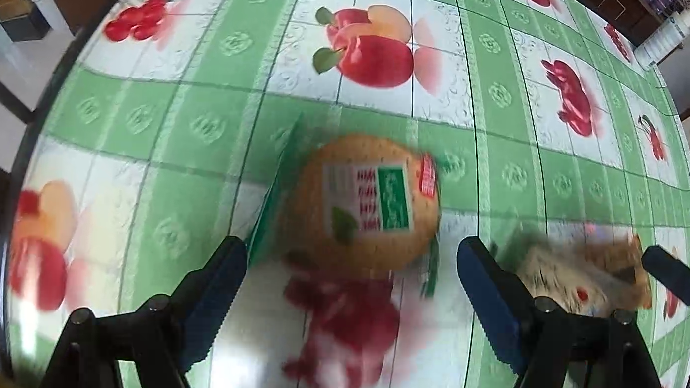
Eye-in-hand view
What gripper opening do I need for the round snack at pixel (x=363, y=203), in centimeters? Best guess: 7.4 cm.
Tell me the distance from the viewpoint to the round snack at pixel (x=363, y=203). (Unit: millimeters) Around 146 mm.
